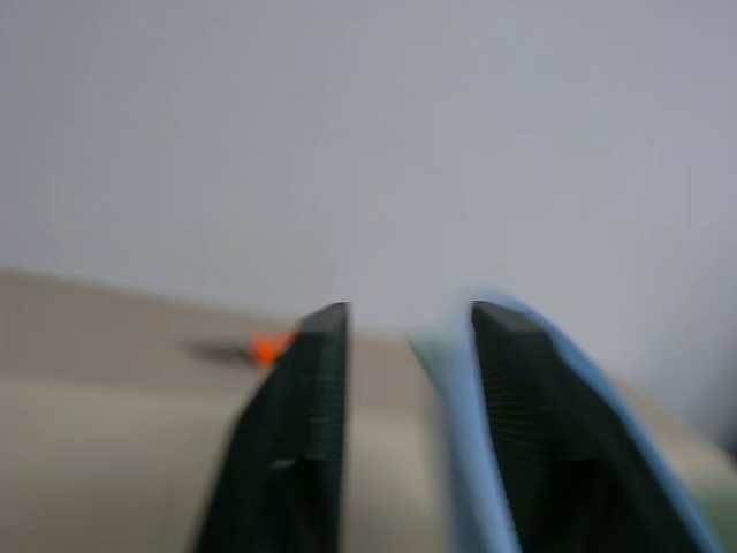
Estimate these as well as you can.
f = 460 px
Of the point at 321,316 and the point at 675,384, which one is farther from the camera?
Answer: the point at 675,384
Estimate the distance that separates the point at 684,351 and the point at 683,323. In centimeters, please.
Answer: 6.1 centimetres
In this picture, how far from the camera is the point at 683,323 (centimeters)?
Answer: 81.8 centimetres
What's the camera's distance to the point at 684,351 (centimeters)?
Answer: 83.7 centimetres
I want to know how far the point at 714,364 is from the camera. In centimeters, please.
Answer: 86.2 centimetres
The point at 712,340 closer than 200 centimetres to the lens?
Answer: yes
